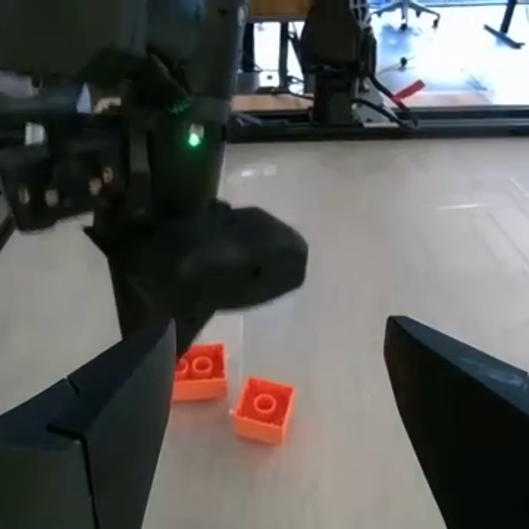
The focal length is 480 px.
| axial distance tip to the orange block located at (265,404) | 151 mm. |
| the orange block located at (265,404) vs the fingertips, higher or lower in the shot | Lower. |
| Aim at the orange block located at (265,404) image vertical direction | Down. |
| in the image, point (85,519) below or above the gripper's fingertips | Below. |
